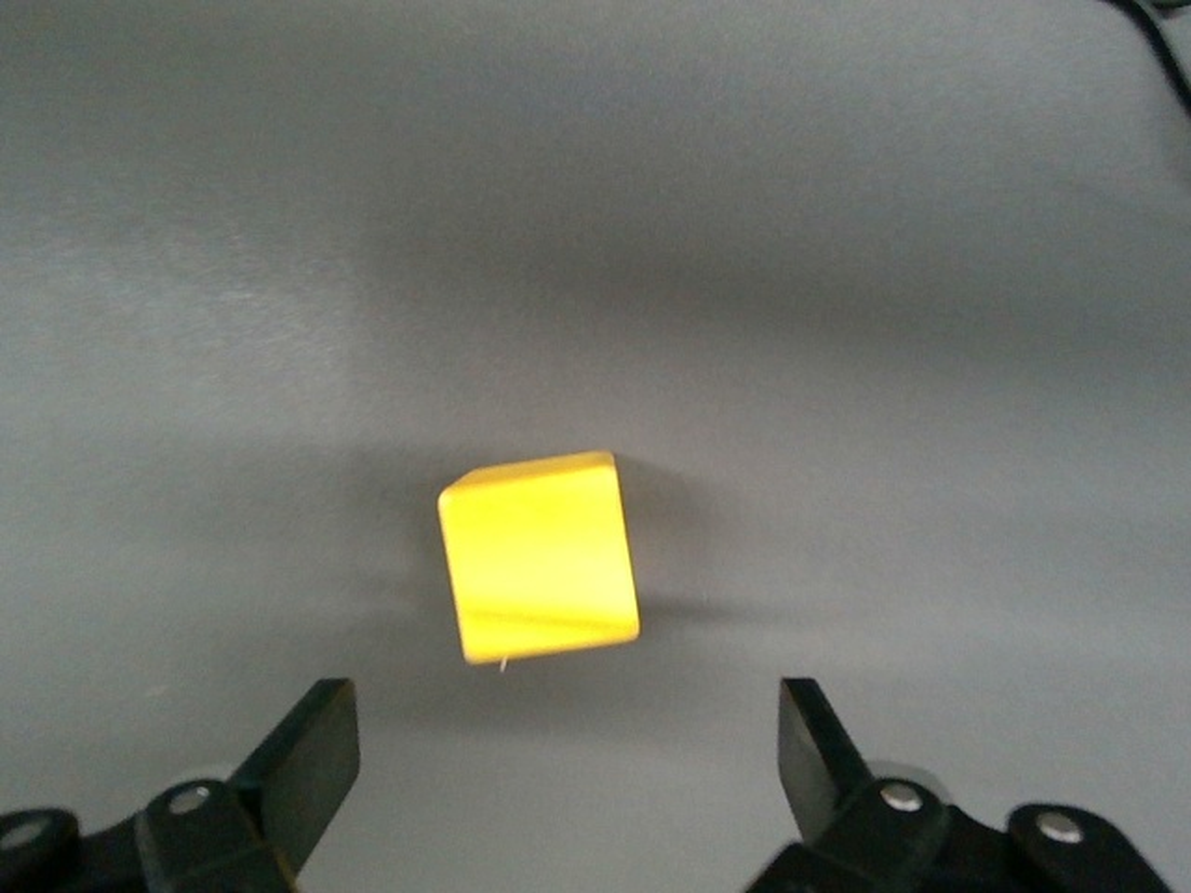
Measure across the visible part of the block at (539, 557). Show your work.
Actual span ~ 5.0 cm
Endpoints: (449, 573), (627, 543)
Span in the image = sqrt((627 - 449)**2 + (573 - 543)**2) = 181 px
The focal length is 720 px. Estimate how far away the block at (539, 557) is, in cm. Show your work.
Depth = focal length * actual span / span in the image = 720 * 5.0 / 181 = 19.9 cm
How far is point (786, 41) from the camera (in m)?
0.24
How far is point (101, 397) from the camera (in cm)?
24.2
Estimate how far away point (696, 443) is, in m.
0.25
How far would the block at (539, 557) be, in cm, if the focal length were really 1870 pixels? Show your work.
Depth = focal length * actual span / span in the image = 1870 * 5.0 / 181 = 51.7 cm
